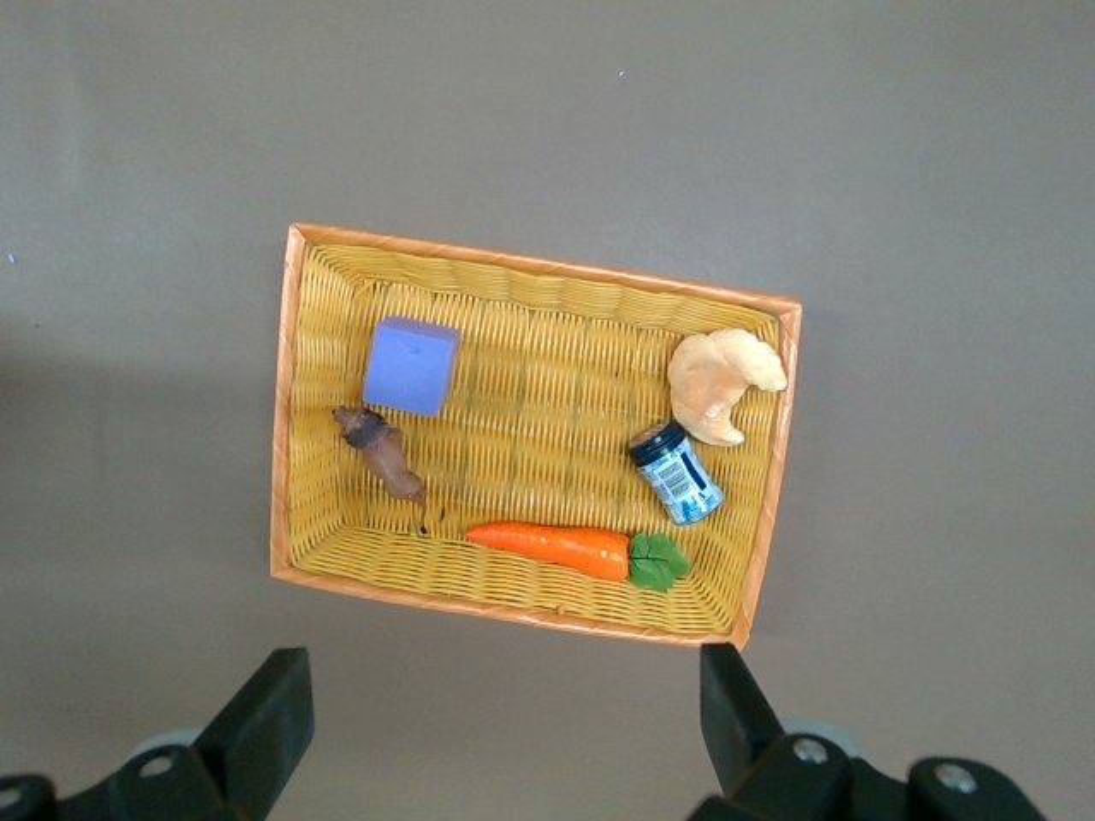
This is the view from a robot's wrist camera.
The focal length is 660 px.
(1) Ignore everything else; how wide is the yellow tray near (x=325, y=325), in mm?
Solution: roughly 396 millimetres
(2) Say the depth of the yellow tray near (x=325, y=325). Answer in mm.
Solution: roughly 537 millimetres
